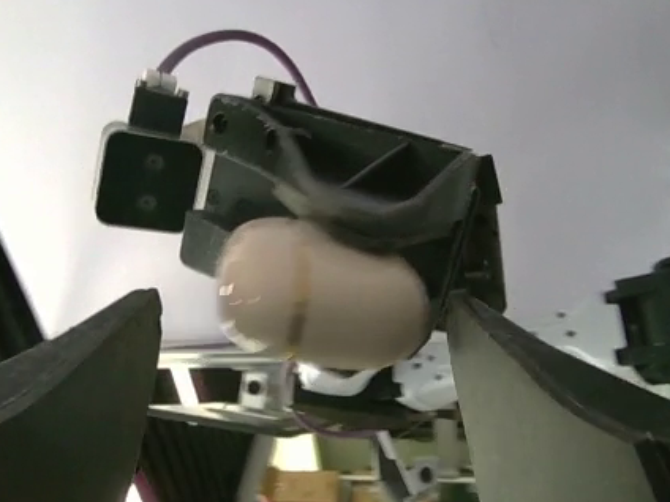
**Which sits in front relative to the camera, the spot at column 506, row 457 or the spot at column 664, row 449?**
The spot at column 664, row 449

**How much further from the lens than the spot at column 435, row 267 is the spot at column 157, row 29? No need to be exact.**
Roughly 49 cm

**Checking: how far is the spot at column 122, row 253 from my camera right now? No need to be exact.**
Roughly 87 cm

